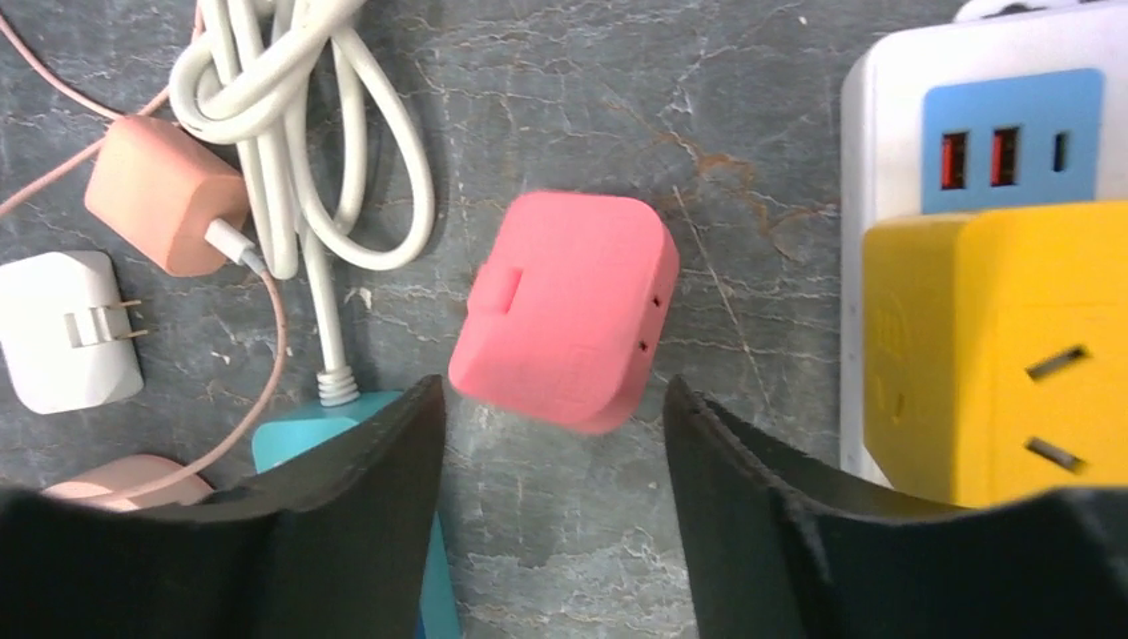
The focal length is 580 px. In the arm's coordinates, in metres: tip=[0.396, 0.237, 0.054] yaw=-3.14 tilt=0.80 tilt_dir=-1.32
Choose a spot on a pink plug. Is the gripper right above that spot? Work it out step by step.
Pink plug: pixel (577, 276)
Where the gripper would land: (561, 380)
Gap right in the picture ≈ 0.003 m
Gap up in the picture ≈ 0.028 m
Picture right, in the arm's axes = (cos(yaw), sin(yaw)) = (cos(-3.14), sin(-3.14)) = (-1.000, -0.002)
Picture up, in the arm's axes = (-sin(yaw), cos(yaw)) = (0.002, -1.000)
Move = gap right × picture right + gap up × picture up = 0.003 × (-1.000, -0.002) + 0.028 × (0.002, -1.000) = (-0.003, -0.028) m
Goal = tip + move = (0.396, 0.237) + (-0.003, -0.028) = (0.393, 0.209) m
Length of the move = √((-0.003)² + (-0.028)²) = 0.028 m
Lined up (within 0.02 m)? 0.028 ≥ 0.02, so no
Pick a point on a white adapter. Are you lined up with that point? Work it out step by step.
White adapter: pixel (64, 320)
Where the gripper would land: (561, 380)
Gap right in the picture ≈ -0.215 m
Gap up in the picture ≈ 0.007 m
Picture right, in the arm's axes = (cos(yaw), sin(yaw)) = (cos(-3.14), sin(-3.14)) = (-1.000, -0.002)
Picture up, in the arm's axes = (-sin(yaw), cos(yaw)) = (0.002, -1.000)
Move = gap right × picture right + gap up × picture up = -0.215 × (-1.000, -0.002) + 0.007 × (0.002, -1.000) = (0.215, -0.007) m
Goal = tip + move = (0.396, 0.237) + (0.215, -0.007) = (0.611, 0.230) m
Length of the move = √(0.215² + (-0.007)²) = 0.215 m
Lined up (within 0.02 m)? 0.215 ≥ 0.02, so no
